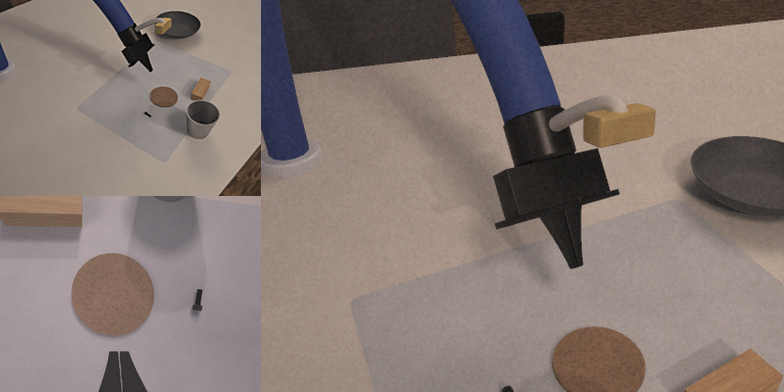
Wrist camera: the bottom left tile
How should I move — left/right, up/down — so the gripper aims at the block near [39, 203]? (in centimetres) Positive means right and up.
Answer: -7.3, +7.6
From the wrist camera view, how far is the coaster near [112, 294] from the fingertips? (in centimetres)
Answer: 9.3
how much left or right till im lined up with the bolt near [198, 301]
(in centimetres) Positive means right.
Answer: +9.3
